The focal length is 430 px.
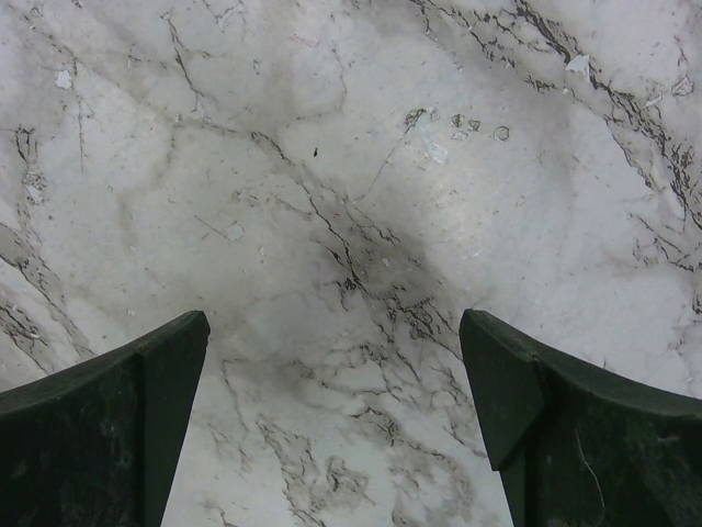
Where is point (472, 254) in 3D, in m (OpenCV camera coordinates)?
(0.050, -0.005, 0.183)

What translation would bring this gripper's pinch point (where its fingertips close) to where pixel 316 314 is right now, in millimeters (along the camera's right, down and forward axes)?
(-9, 3, 39)

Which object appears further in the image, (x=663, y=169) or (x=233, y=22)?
(x=663, y=169)

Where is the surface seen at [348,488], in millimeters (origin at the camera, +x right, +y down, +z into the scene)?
(-2, 111, 214)

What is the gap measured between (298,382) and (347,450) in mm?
44

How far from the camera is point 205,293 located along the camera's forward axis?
18.4 cm

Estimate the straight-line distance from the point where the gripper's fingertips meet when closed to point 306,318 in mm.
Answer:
42

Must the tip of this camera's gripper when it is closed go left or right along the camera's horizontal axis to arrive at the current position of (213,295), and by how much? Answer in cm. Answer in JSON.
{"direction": "left", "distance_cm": 5.3}

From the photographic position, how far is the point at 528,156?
0.172 meters

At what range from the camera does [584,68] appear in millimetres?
164

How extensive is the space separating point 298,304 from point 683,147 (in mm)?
171

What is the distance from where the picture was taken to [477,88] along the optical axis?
6.48 inches

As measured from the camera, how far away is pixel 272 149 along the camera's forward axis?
168 millimetres

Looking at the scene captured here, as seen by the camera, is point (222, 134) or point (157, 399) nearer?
point (157, 399)

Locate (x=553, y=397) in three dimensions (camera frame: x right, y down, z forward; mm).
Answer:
(39, 26, 84)

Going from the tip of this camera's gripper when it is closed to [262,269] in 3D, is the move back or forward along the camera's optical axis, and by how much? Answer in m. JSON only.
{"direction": "forward", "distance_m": 0.032}

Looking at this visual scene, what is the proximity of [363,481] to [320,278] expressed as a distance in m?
0.108

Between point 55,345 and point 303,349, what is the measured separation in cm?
10.9

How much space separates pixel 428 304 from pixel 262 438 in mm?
101

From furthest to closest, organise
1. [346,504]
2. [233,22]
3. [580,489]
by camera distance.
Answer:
[346,504] > [233,22] > [580,489]

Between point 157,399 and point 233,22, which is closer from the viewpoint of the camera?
point 157,399

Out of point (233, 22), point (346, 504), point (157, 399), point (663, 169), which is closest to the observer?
point (157, 399)

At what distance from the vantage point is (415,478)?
21.4 centimetres

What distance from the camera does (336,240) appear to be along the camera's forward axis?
179 mm

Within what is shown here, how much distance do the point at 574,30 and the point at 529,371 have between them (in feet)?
0.448

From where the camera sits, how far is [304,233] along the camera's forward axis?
178mm

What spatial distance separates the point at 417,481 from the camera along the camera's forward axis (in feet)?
0.705
